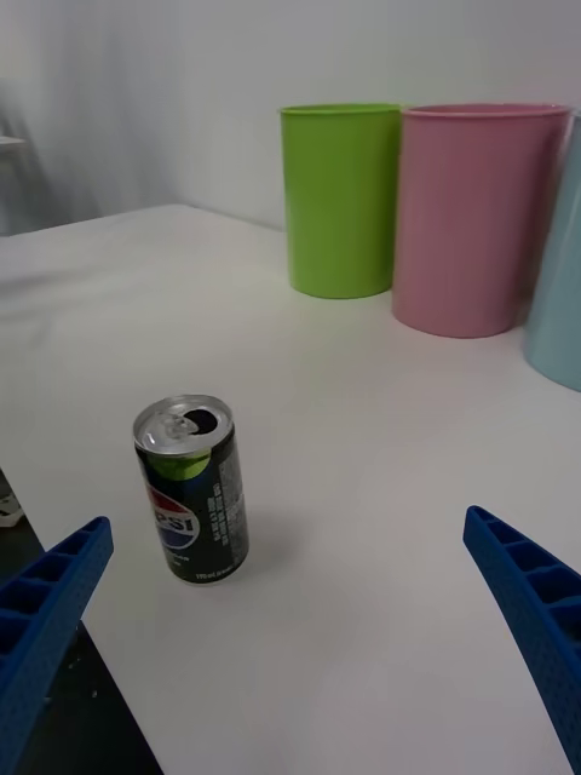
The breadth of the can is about 49 mm.
